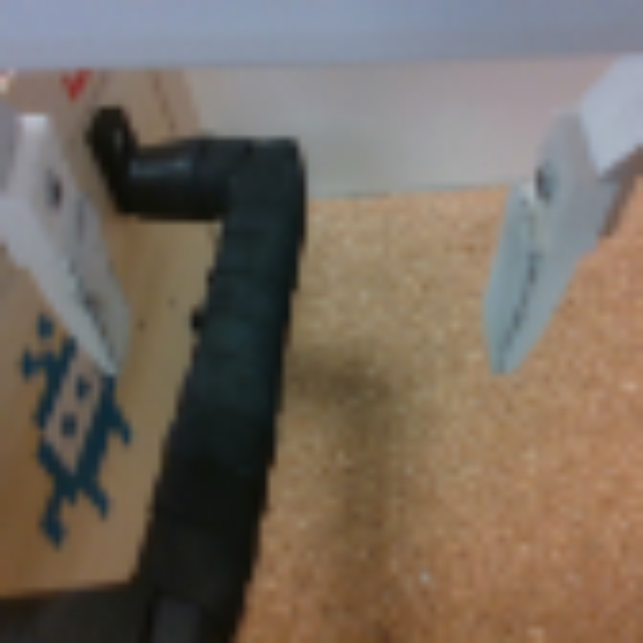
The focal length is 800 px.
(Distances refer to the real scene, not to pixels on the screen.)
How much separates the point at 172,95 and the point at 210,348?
0.21 metres

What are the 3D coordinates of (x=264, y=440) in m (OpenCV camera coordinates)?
(-0.018, 0.033, 0.225)

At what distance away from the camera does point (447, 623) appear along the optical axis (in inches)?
12.81

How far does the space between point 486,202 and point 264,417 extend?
1.013 ft

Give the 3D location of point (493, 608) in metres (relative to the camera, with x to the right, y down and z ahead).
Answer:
(0.067, 0.116, 0.329)

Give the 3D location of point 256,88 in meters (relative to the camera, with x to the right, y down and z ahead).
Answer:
(-0.044, -0.142, 0.489)

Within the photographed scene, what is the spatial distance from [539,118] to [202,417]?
1.145ft

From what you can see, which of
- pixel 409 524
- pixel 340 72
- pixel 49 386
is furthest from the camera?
pixel 340 72

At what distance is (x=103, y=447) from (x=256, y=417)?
10.3 cm

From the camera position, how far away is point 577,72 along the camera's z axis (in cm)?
47.3

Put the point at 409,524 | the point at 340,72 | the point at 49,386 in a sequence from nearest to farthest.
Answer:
the point at 49,386 < the point at 409,524 < the point at 340,72

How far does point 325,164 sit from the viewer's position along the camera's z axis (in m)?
0.51

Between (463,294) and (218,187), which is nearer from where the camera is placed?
(218,187)

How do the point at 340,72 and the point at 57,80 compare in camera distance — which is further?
the point at 340,72

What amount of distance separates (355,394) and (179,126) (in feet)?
0.53

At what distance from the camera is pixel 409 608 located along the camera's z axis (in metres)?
0.33

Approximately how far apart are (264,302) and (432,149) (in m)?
0.29

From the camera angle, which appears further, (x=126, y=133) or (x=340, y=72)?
(x=340, y=72)

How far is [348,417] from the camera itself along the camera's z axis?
39.4 centimetres

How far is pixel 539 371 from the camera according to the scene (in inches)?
16.01

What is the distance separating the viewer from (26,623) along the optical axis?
19.1 cm

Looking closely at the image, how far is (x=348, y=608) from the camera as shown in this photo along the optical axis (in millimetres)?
333

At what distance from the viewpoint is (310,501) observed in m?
0.37
